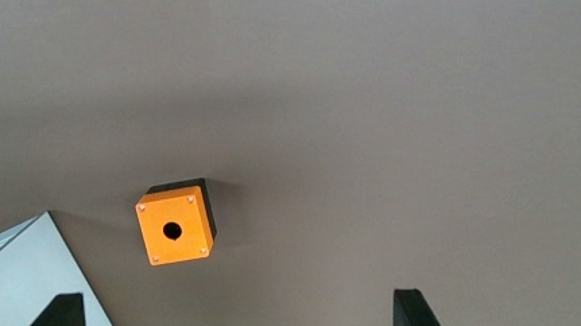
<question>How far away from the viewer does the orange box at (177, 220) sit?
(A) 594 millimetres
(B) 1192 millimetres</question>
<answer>A</answer>
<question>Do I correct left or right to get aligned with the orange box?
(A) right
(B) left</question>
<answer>B</answer>
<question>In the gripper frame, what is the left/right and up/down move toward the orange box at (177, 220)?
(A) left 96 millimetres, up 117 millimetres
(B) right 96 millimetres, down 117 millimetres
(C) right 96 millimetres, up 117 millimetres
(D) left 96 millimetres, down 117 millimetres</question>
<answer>D</answer>
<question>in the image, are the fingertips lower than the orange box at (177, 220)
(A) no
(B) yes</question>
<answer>B</answer>
